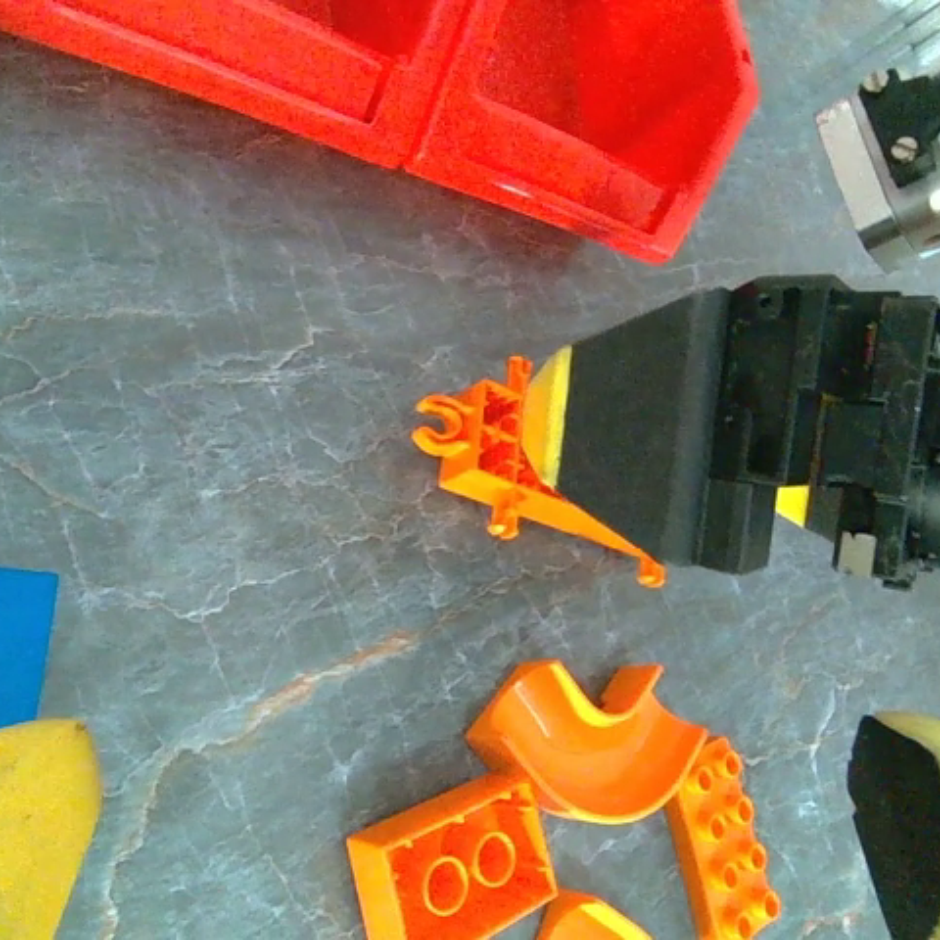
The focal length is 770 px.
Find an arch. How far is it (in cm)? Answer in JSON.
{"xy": [596, 735], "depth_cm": 23.9}
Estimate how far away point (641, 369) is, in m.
0.169
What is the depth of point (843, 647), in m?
0.354
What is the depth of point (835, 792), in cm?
32.2
